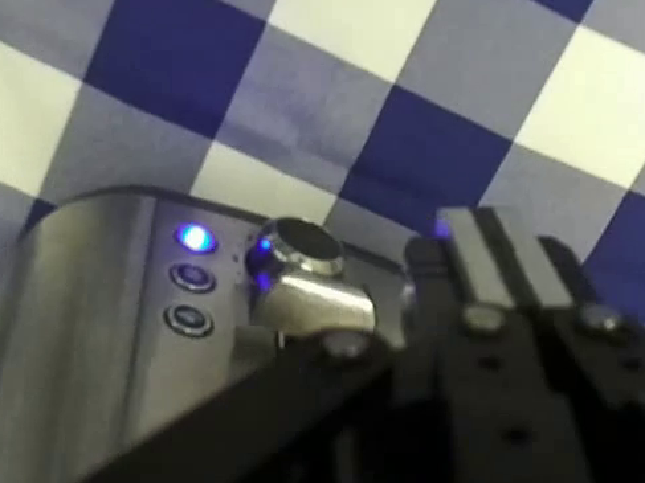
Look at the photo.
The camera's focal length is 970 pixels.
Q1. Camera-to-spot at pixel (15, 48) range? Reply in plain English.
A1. I'd estimate 28.2 cm.

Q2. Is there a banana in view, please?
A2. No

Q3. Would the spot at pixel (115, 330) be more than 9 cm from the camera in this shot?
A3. Yes.

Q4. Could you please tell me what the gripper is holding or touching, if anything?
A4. Nothing clearly visible between its fingers

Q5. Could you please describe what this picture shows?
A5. A dark gripper is close to a silver metallic appliance with round buttons, one glowing blue, and a knob, on a blue, grey and white checked cloth.

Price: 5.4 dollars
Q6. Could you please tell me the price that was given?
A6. 5.4 dollars

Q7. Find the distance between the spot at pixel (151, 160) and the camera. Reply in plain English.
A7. Somewhere near 30.1 cm.

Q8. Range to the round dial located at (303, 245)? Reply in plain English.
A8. About 26.8 cm from the camera.

